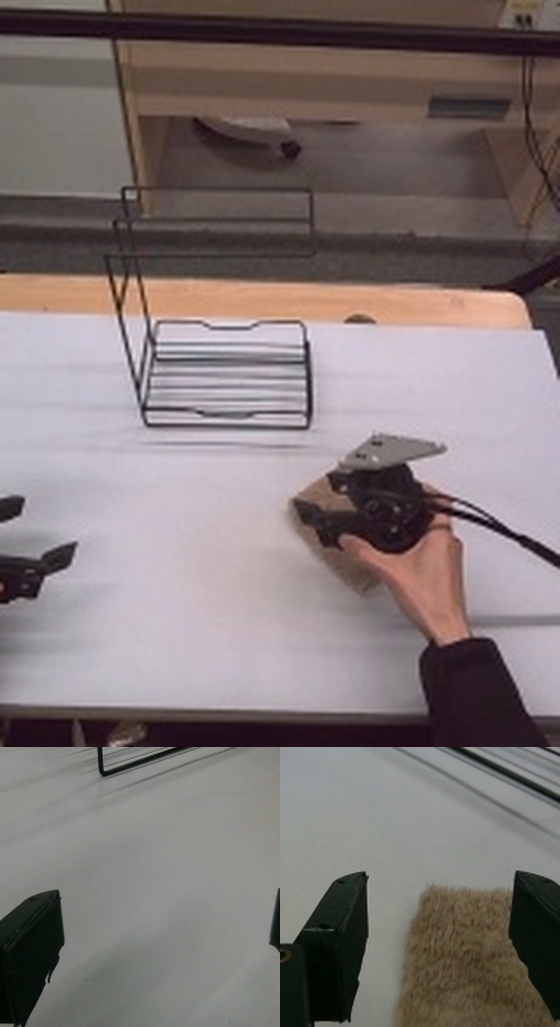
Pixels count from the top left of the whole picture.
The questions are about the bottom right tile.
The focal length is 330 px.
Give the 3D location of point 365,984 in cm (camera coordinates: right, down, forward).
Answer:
(-2.6, 4.7, 15.8)

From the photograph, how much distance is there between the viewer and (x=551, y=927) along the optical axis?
0.079 metres

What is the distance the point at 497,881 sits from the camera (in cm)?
18.3

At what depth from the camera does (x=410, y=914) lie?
176 mm

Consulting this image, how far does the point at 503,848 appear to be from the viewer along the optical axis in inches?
7.65

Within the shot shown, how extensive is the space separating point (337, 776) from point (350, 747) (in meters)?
0.034

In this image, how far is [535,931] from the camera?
0.086 metres

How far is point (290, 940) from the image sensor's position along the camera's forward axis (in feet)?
0.566

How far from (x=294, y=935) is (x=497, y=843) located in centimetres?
12.7

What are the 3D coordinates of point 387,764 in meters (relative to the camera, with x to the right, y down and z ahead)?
(-0.024, -0.092, 0.242)

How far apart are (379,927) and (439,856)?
0.055 meters

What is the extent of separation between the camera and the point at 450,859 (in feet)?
0.633

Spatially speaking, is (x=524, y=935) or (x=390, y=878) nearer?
(x=524, y=935)

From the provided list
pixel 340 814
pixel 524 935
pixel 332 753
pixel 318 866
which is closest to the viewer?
pixel 524 935

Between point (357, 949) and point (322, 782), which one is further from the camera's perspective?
point (322, 782)

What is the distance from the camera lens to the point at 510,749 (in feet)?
0.790

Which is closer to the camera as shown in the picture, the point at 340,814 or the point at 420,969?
the point at 420,969

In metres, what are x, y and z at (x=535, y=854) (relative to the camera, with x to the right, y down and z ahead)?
(0.067, -0.019, 0.191)

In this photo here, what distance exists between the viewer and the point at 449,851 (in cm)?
19.6

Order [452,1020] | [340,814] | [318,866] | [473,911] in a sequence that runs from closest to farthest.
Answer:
[452,1020], [473,911], [318,866], [340,814]

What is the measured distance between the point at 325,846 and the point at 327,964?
0.145 m

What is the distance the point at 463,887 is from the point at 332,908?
112 millimetres
